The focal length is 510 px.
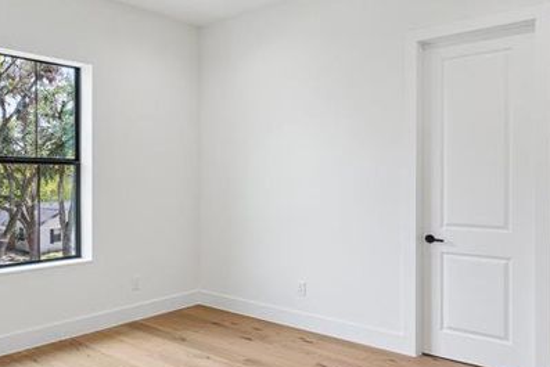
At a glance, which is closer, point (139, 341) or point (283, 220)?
point (139, 341)

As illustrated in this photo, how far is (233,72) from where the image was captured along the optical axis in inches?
194

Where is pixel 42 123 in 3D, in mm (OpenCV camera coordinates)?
(-1840, -475, 3755)

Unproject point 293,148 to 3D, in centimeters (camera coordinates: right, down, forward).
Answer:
(10, -29, 460)

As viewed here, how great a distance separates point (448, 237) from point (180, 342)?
2067mm

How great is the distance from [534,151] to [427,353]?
1556 mm

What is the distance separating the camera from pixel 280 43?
4.66 meters

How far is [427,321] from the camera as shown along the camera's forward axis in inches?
161

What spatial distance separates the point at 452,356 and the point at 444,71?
200 centimetres

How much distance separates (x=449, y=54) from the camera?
158 inches

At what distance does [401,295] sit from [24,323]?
277 centimetres

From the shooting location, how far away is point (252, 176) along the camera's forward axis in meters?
4.82

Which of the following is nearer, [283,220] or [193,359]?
[193,359]

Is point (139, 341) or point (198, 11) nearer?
point (139, 341)

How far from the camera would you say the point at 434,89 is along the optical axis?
4074mm

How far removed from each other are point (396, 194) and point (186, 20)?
2495mm

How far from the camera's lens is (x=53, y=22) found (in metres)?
3.66

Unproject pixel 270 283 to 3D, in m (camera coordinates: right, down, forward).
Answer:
(-0.09, 0.89, 4.70)

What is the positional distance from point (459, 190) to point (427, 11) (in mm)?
1265

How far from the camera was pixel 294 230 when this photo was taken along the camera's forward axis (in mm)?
4587

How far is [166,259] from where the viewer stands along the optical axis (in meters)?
4.75
